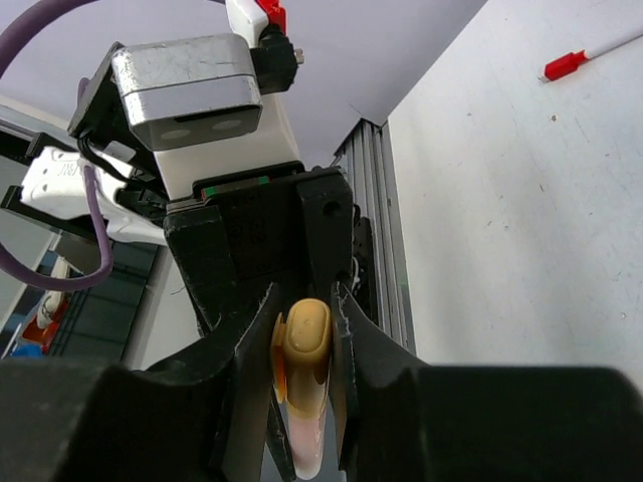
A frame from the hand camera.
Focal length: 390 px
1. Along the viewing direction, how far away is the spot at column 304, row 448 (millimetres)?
151
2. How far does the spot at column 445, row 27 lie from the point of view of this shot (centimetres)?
57.9
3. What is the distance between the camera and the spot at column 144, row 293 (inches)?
78.4
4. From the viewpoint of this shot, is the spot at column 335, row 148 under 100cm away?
Yep.
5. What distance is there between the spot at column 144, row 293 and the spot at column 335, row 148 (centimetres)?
159.6
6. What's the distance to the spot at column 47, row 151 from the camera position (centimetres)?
40.1
